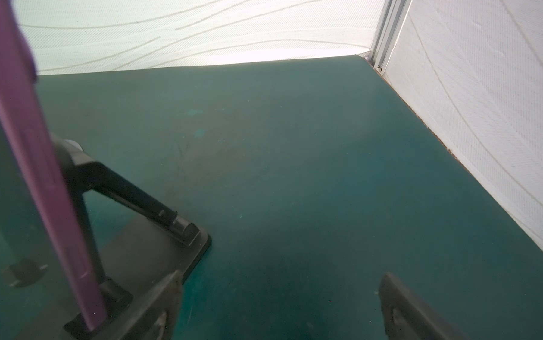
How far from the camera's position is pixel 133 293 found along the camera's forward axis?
0.15m

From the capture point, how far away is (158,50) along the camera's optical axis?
362 millimetres

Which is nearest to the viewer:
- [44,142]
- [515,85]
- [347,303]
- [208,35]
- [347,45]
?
[44,142]

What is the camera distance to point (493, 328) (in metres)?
0.13

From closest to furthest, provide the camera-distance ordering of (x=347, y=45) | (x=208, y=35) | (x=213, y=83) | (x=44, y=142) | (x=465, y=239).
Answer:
(x=44, y=142) → (x=465, y=239) → (x=213, y=83) → (x=208, y=35) → (x=347, y=45)

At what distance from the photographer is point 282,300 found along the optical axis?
0.15 meters

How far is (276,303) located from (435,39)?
395 millimetres

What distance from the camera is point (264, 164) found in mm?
227

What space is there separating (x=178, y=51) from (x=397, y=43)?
1.319 feet

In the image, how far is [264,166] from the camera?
0.741ft

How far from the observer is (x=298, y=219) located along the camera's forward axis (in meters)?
0.19

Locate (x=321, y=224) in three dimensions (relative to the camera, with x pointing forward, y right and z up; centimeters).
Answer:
(18.3, 4.6, -4.6)

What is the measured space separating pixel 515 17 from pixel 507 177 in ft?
0.54

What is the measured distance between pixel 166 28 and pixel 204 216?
1.039 ft

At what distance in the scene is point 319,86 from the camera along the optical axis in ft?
1.06

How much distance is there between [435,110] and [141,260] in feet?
1.37

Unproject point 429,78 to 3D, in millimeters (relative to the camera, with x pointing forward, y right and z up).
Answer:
(314, 254, 137)

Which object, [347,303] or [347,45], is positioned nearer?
[347,303]

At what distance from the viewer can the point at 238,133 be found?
0.850ft

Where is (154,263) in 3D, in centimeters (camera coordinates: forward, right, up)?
(16.0, -8.9, -6.7)

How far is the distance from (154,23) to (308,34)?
0.26 m

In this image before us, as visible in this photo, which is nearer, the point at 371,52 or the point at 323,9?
the point at 323,9

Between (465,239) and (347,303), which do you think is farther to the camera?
(465,239)
